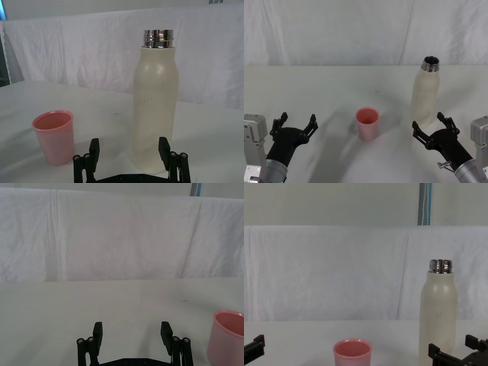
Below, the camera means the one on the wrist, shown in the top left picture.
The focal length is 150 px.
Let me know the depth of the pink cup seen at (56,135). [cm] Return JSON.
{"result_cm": 24.3}
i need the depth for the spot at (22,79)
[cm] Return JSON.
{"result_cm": 93.4}
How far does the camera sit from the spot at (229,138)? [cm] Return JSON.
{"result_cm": 33.6}
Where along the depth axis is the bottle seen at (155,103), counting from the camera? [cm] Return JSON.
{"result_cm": 21.0}
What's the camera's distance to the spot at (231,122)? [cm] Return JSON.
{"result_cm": 39.6}
